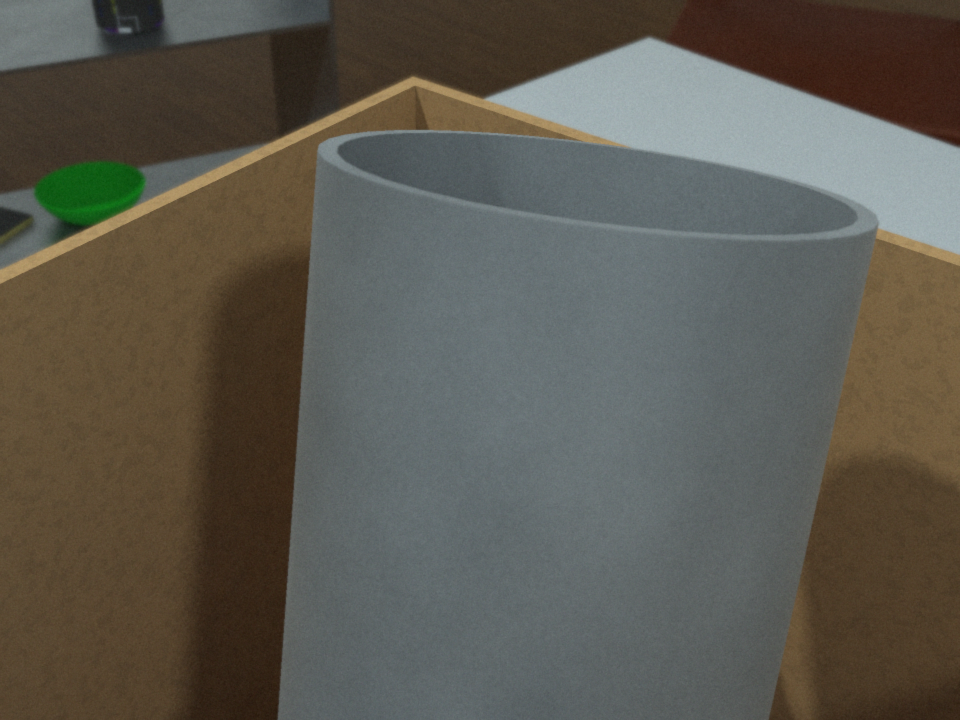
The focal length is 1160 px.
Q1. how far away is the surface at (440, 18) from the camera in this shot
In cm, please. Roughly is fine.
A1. 298 cm

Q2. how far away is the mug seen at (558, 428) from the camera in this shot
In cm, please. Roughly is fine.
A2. 15 cm

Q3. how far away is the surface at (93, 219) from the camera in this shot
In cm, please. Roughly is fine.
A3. 150 cm

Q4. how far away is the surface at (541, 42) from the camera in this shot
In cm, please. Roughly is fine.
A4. 286 cm

